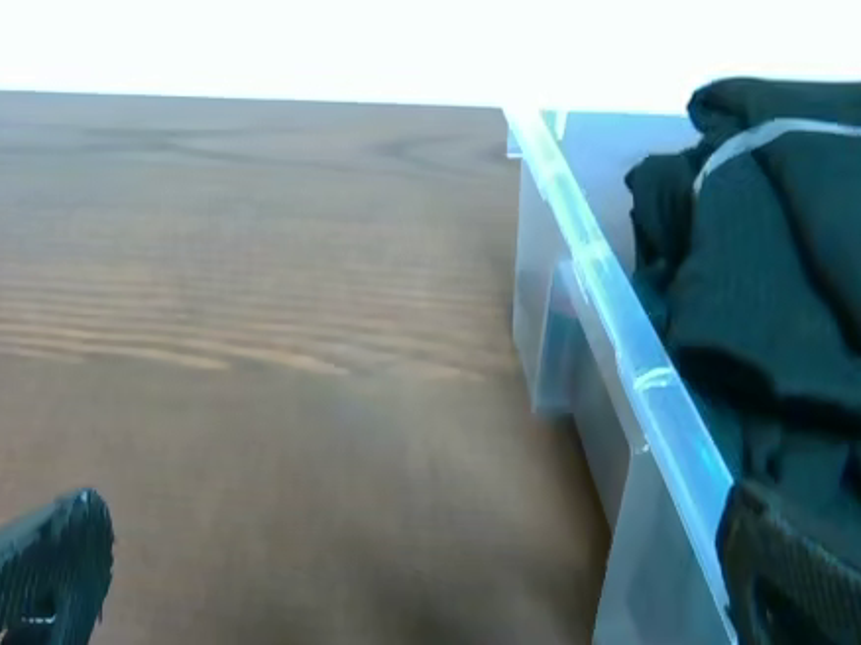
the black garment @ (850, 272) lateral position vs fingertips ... Right: 9.8 centimeters
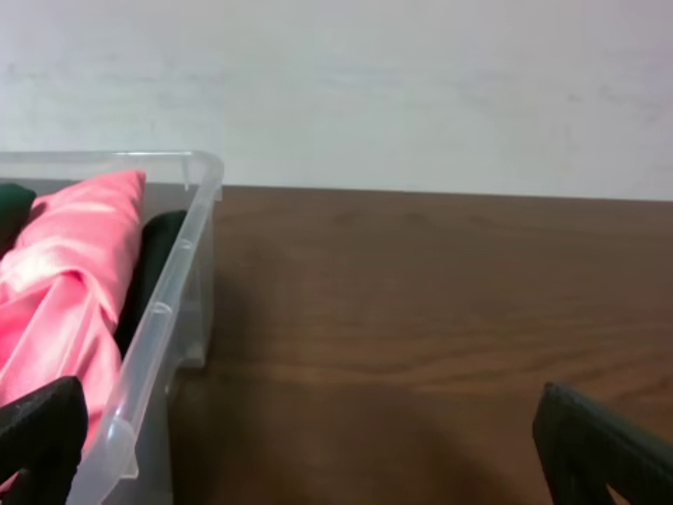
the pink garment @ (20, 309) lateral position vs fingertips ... Left: 11.6 centimeters
